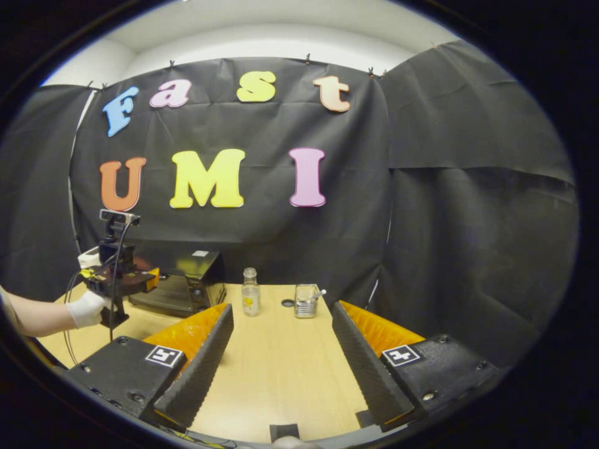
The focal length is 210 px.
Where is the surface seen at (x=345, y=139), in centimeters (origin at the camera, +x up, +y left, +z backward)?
(46.4, -23.0, -86.8)

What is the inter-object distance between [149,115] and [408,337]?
4.173 feet

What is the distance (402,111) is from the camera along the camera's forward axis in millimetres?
750

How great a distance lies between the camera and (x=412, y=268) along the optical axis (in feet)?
2.494

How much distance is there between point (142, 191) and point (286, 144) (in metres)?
0.759

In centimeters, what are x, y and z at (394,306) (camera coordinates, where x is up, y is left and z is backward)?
(-45.4, -48.2, -83.6)

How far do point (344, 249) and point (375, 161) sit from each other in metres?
0.529

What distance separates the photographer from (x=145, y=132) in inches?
27.11

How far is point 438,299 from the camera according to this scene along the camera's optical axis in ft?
1.916

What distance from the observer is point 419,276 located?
711 mm

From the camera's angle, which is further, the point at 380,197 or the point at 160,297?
the point at 380,197

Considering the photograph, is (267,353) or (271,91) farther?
(271,91)

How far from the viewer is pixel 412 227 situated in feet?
2.585

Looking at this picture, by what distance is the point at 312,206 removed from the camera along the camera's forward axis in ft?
2.978

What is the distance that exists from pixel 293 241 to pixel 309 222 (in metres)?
0.126

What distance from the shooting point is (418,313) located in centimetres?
66.2

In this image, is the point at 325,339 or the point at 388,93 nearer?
the point at 325,339
